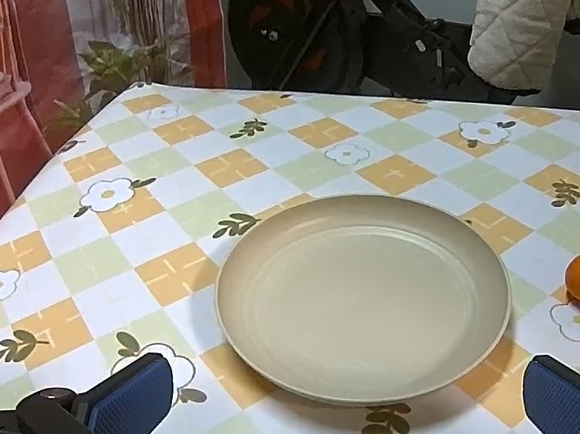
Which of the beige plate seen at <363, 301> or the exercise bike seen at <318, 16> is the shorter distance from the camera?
beige plate
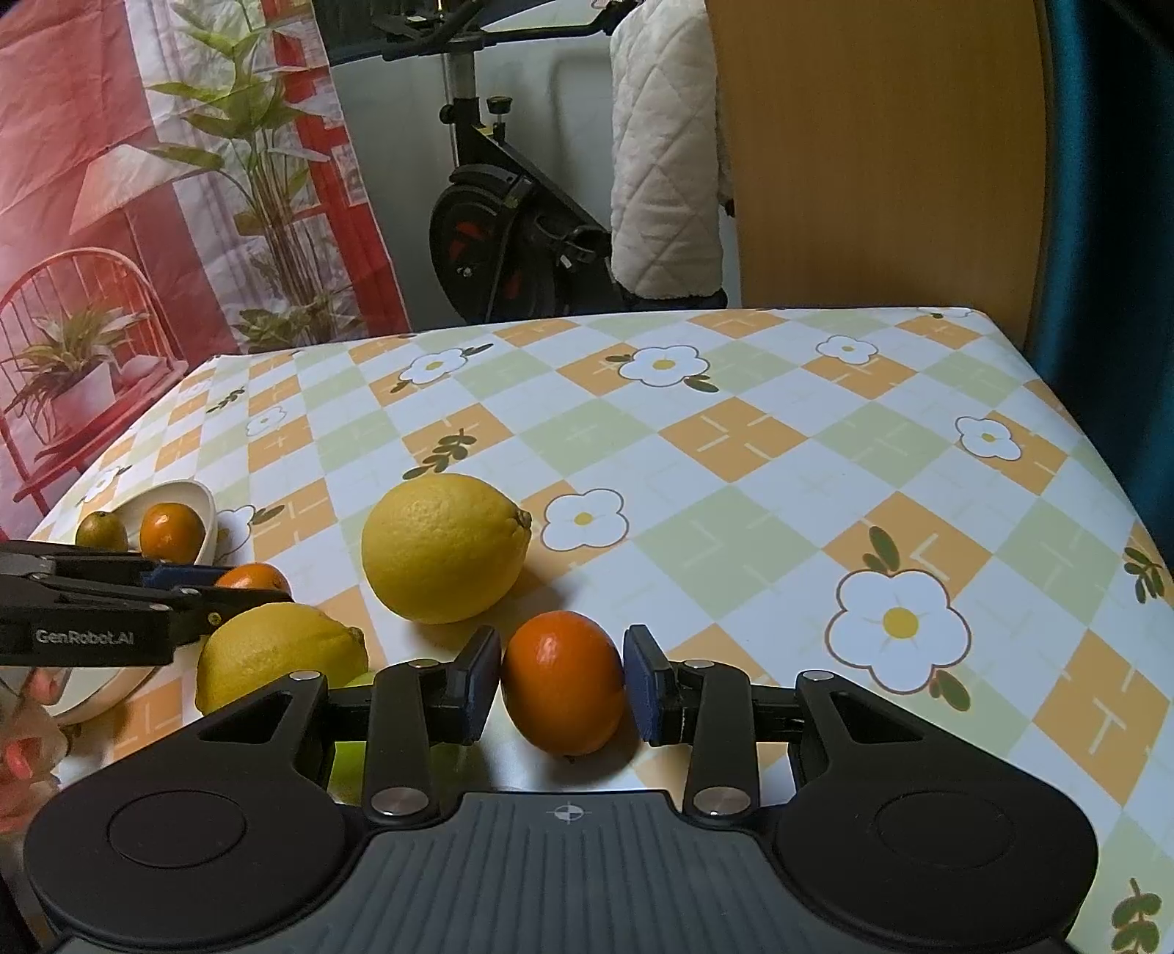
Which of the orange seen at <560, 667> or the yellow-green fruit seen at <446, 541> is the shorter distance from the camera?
orange
